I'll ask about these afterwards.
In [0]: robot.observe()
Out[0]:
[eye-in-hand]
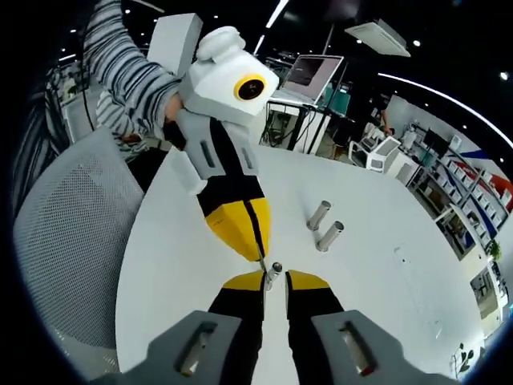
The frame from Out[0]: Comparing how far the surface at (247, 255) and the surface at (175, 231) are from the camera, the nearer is the surface at (247, 255).
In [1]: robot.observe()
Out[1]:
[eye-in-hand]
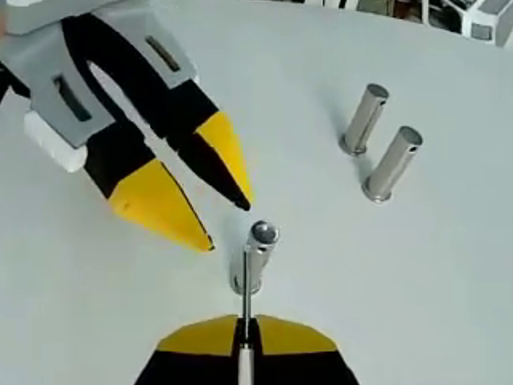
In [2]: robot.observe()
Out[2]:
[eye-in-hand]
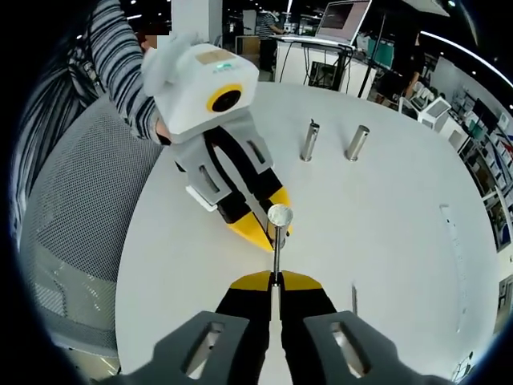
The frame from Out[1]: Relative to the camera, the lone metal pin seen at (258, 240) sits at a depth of one hundred fifty millimetres.
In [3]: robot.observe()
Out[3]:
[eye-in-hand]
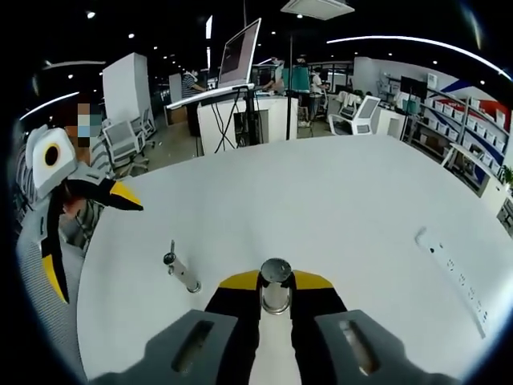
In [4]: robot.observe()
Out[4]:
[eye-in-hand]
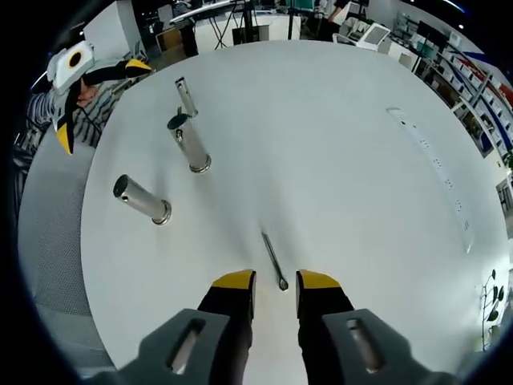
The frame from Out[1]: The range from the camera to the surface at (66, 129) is one hundred eighteen millimetres.
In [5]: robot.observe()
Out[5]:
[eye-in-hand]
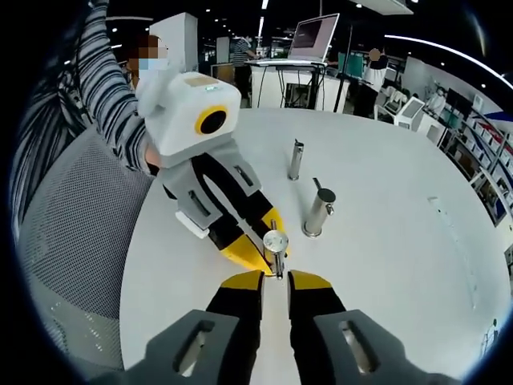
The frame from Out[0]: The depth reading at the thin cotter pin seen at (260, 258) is one hundred twenty-four millimetres.
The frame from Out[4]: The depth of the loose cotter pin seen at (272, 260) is one hundred thirty-four millimetres.
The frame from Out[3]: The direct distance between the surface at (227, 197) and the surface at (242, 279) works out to two hundred twelve millimetres.
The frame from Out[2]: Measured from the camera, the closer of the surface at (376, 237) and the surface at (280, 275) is the surface at (280, 275).
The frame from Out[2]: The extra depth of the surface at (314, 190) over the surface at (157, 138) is ninety-one millimetres.
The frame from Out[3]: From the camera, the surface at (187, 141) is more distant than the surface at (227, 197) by two thousand six hundred eighty-five millimetres.
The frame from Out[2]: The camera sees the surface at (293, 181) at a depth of two hundred thirty-one millimetres.
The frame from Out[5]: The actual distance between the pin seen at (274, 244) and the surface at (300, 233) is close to eighty-eight millimetres.
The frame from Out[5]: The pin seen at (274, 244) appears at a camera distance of one hundred twenty-four millimetres.
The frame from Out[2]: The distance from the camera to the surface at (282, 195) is one hundred sixty-five millimetres.
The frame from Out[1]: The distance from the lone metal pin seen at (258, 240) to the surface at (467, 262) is two hundred millimetres.
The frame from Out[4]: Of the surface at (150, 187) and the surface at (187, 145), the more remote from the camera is the surface at (150, 187).
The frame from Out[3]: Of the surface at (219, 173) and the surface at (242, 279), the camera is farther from the surface at (219, 173).
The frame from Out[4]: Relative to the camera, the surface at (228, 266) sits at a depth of one hundred thirty-two millimetres.
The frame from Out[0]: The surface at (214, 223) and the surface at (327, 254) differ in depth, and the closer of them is the surface at (214, 223).
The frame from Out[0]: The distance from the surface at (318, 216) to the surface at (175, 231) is two hundred fifty-two millimetres.
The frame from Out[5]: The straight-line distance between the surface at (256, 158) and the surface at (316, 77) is six hundred forty-eight millimetres.
